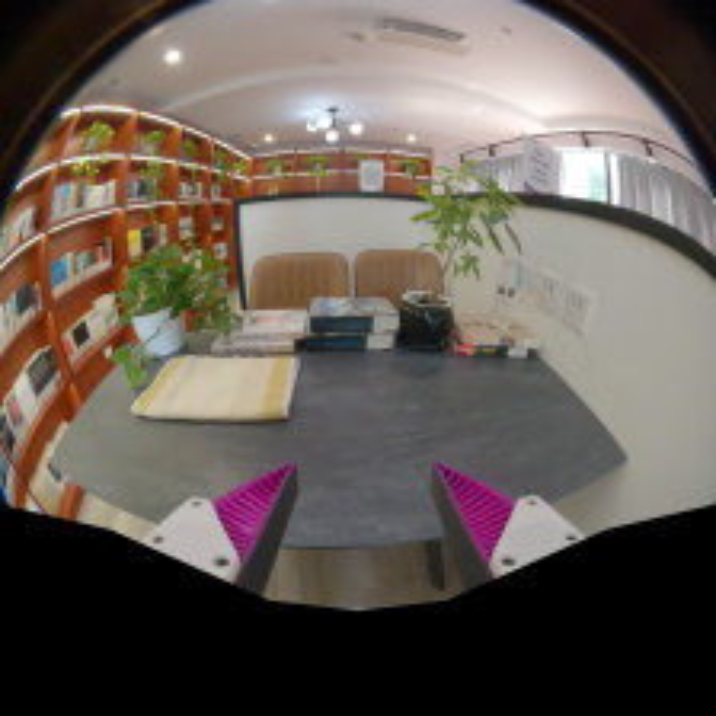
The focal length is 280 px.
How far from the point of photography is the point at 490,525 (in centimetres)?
8.4

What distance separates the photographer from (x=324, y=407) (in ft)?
1.578

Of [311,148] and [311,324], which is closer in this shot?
[311,324]

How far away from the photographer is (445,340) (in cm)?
66.5

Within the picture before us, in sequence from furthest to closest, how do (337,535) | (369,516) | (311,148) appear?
1. (311,148)
2. (369,516)
3. (337,535)

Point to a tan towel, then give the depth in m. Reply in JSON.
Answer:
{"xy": [218, 388], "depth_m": 0.493}

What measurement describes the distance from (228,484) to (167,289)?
49.0 centimetres

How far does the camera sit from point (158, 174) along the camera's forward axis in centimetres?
148.0

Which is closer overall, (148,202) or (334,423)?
(334,423)

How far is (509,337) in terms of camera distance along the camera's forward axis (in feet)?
2.108

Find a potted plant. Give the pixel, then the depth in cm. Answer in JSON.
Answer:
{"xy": [167, 295], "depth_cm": 55.1}

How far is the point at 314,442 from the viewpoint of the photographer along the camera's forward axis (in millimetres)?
407

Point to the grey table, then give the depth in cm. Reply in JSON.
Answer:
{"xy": [385, 433], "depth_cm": 42.8}

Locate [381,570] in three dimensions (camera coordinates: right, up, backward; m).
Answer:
(0.080, -0.733, -0.747)

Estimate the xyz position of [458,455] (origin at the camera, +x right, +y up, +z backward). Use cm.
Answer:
(15.0, -14.7, -38.3)

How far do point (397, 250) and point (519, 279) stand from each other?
2.276 ft

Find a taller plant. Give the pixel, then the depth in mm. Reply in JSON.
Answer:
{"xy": [468, 218], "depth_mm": 572}

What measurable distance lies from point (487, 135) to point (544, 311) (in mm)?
3527

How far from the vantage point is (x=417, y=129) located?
9.144 ft

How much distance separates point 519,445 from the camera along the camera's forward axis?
389mm

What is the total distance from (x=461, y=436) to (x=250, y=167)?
5245mm
